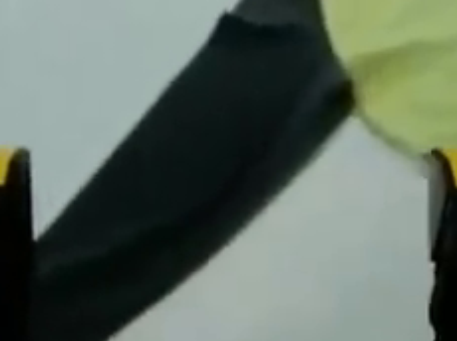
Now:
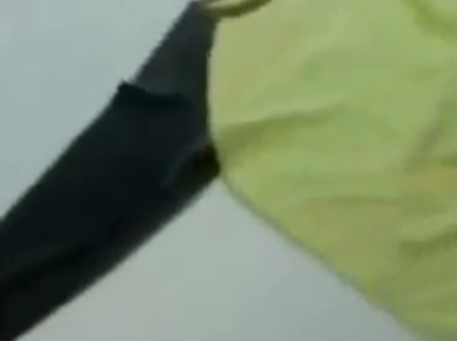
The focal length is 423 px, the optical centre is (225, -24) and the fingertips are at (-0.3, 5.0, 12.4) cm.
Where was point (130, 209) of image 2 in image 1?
[253, 155]
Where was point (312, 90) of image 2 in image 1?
[436, 18]
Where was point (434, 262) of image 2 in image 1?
out of view
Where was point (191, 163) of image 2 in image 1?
[324, 95]
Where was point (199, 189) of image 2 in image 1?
[337, 123]
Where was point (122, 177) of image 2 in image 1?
[238, 119]
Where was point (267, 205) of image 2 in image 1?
[410, 137]
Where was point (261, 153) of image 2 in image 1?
[392, 83]
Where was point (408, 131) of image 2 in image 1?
out of view
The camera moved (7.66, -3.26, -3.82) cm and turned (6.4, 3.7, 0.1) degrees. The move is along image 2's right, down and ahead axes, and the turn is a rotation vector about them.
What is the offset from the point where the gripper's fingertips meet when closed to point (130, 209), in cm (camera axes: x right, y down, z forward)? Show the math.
Match in image 1: (253, 155)
Lens distortion: too large to triangulate
Estimated depth ≈ 28.9 cm
Right of the camera ≈ -7.5 cm
Down from the camera ≈ 18.3 cm
Offset = (right, down, depth) - fingertips = (-7.5, 18.3, 28.9) - (-0.3, 5.0, 12.4) = (-7.2, 13.3, 16.5) cm
Between the fingers? no
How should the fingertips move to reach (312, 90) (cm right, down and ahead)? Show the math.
Match in image 1: (436, 18)
Lens distortion: too large to triangulate
Estimated depth ≈ 36.1 cm
Right of the camera ≈ 7.7 cm
Down from the camera ≈ 10.2 cm
Offset = (right, down, depth) - fingertips = (7.7, 10.2, 36.1) - (-0.3, 5.0, 12.4) = (8.0, 5.2, 23.7) cm
Between the fingers? no
